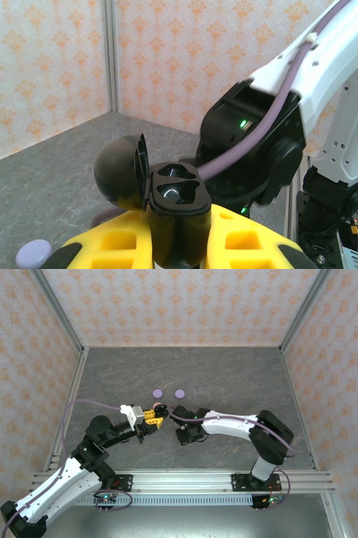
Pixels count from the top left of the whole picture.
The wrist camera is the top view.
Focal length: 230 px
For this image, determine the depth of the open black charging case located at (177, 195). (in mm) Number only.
77
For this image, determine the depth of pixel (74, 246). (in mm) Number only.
60
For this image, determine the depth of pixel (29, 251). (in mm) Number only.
350
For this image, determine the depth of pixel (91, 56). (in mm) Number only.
820
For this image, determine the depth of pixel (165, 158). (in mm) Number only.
656
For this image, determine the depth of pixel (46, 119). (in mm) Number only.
718
